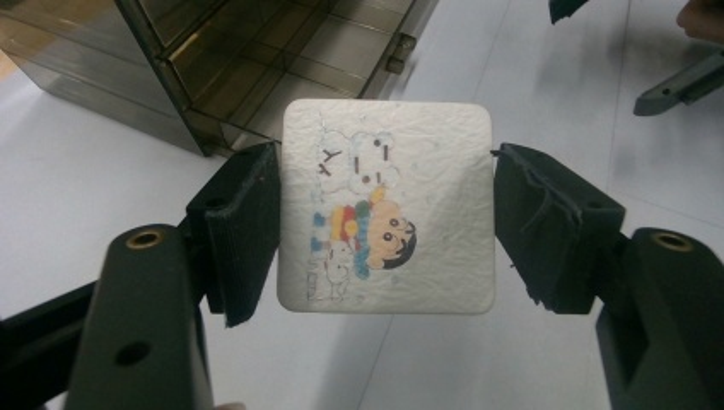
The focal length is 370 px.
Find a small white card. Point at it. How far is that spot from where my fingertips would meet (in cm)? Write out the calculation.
Where the fingertips would meet: at (378, 189), depth ≈ 10.8 cm
Small white card: at (388, 245), depth ≈ 9.6 cm
Ahead = object depth − fingertip depth = 9.6 − 10.8 = -1.2 cm
Right of the fingertips ≈ 0.2 cm
Down from the fingertips ≈ 1.5 cm
Total distance = √(ahead² + right² + down²) = √((-1.2)² + 0.2² + 1.5²) = 1.9 cm
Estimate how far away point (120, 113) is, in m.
0.22
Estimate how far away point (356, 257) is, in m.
0.10
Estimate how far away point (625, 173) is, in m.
0.23
